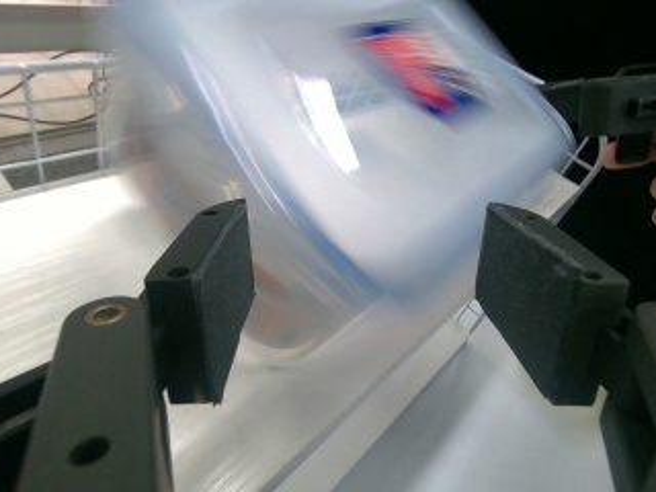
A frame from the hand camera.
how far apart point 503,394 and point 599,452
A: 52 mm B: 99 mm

B: 99 mm

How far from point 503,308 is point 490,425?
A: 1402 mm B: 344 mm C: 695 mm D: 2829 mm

B: 344 mm

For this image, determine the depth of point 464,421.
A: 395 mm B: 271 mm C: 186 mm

A: 395 mm

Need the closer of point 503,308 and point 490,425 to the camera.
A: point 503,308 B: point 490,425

A: point 503,308

